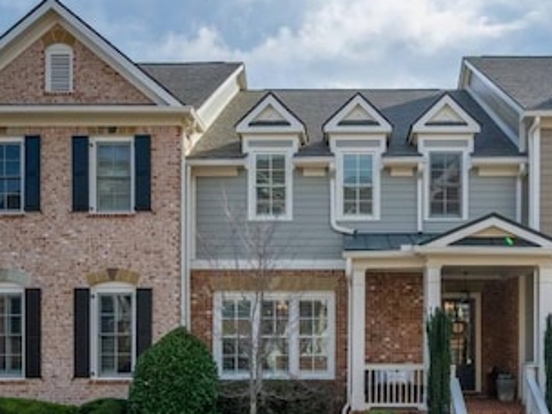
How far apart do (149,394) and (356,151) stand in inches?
286

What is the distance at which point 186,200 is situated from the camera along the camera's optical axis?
16.3 meters

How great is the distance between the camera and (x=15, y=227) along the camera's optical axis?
1647 centimetres

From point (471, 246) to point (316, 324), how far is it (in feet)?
14.6

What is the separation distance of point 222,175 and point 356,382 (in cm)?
598

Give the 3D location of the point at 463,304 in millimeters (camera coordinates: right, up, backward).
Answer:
(5028, -2587, -17410)

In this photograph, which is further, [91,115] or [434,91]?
[434,91]

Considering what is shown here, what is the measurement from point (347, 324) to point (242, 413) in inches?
138

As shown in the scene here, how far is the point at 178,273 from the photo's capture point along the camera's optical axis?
51.9 feet

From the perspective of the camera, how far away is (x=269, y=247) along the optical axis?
16148 millimetres

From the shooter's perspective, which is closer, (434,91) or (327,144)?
(327,144)

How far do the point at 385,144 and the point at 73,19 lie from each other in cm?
763

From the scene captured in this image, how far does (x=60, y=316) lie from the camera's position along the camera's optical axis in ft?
52.6

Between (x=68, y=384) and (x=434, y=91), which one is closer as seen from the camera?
(x=68, y=384)

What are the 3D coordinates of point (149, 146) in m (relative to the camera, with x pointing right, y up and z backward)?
(-2.82, 1.35, -16.22)

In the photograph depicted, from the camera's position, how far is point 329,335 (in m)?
16.0

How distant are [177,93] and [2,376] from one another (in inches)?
319

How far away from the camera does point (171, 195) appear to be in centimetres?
1599

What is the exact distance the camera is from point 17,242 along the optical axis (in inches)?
646

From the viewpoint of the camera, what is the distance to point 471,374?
16.9m

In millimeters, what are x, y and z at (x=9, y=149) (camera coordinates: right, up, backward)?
(-6058, 1258, -16877)
